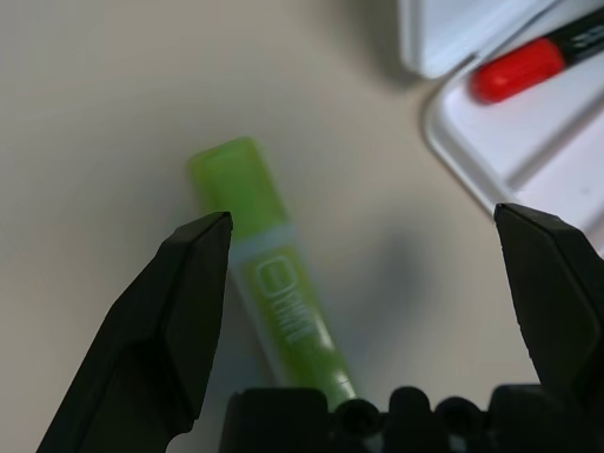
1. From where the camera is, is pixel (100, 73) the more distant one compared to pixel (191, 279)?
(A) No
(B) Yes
B
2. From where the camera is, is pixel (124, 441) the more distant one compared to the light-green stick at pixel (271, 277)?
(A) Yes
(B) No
B
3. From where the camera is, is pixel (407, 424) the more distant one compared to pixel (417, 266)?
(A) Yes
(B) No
B
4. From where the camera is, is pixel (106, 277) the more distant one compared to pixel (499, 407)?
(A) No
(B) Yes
B
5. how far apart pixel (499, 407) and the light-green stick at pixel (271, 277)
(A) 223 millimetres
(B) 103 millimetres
B
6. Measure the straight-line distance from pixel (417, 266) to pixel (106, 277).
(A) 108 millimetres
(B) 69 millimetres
A
